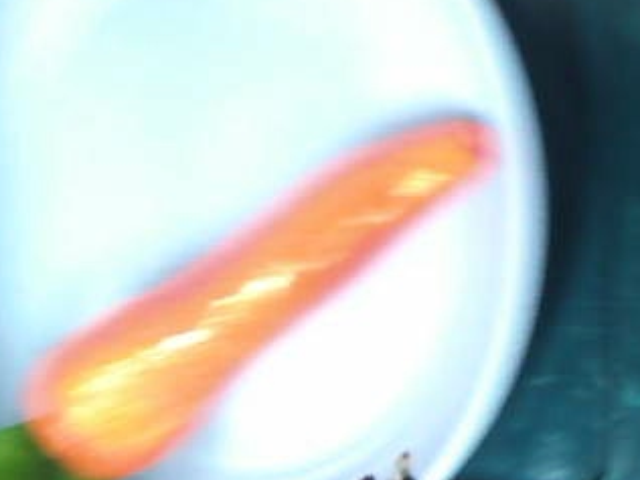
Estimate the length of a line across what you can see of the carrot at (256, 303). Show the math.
Physical size ~ 13.9 cm
Opposite edges: (40, 446), (494, 148)
Size in pixels = sqrt((494 - 40)**2 + (446 - 148)**2) = 543 px
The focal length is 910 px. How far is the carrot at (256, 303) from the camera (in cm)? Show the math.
Depth = focal length * physical size / size in pixels = 910 * 13.9 / 543 = 23.3 cm
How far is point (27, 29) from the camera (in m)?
0.269
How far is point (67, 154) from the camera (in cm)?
27.7
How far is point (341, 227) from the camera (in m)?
0.216
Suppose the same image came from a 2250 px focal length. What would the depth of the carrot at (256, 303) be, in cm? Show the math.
Depth = focal length * physical size / size in pixels = 2250 * 13.9 / 543 = 57.6 cm
